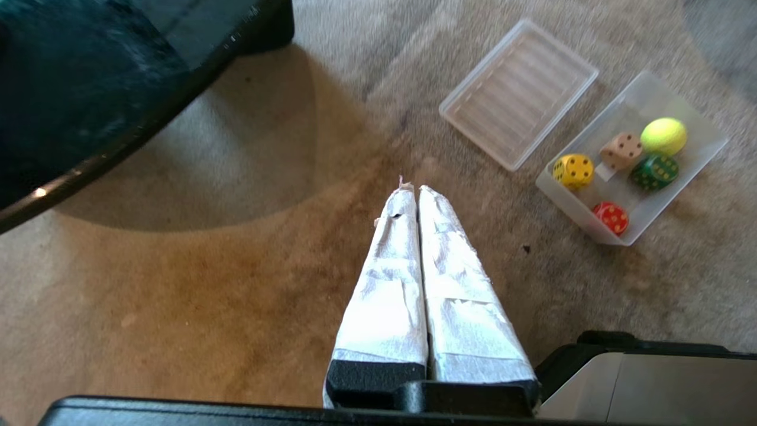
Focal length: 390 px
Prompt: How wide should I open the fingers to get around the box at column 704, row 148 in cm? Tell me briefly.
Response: Somewhere near 19.0cm.

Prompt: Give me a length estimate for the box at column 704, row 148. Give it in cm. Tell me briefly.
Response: About 27.8cm, I think.

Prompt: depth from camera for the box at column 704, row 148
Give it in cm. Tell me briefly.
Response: About 65.4cm.

